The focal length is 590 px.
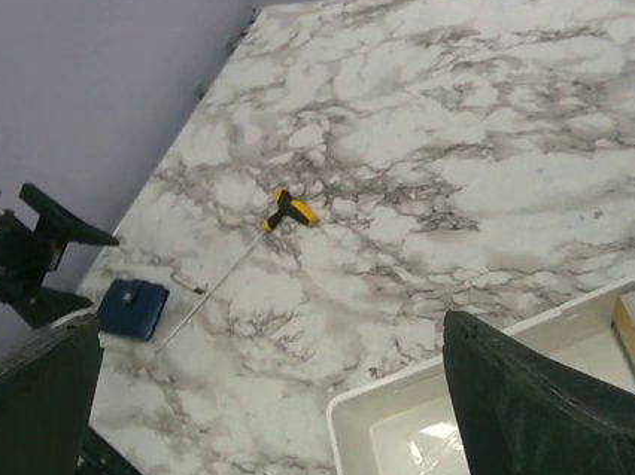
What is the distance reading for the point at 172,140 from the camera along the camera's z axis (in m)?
1.00

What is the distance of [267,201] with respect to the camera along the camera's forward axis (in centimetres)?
75.2

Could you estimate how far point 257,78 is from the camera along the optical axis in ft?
2.99

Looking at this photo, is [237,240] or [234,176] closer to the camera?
[237,240]

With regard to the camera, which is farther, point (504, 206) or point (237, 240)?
point (237, 240)

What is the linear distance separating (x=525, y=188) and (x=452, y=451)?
0.846ft

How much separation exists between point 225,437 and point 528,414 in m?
0.55

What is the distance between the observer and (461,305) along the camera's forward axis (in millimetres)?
543

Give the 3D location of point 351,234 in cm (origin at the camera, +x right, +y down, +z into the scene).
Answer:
(3.7, -0.3, 65.3)

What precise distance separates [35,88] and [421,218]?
23.22 inches

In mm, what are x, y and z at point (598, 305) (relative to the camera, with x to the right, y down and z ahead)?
(207, 51, 438)

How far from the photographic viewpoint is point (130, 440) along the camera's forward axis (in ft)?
2.17

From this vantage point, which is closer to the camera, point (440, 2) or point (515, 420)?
point (515, 420)

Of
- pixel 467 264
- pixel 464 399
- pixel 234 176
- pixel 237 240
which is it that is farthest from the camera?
pixel 234 176

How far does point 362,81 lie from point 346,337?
14.24 inches

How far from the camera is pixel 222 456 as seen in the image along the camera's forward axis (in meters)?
0.59

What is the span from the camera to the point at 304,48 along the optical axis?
88.5 cm

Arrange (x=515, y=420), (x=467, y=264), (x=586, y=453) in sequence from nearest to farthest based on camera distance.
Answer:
(x=586, y=453) → (x=515, y=420) → (x=467, y=264)

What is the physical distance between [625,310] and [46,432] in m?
0.41

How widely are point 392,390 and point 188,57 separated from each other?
73.3cm

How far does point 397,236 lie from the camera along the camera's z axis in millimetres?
620

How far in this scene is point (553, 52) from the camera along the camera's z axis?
2.100ft

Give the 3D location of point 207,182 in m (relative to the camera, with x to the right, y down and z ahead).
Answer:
(-0.158, -0.079, 0.838)
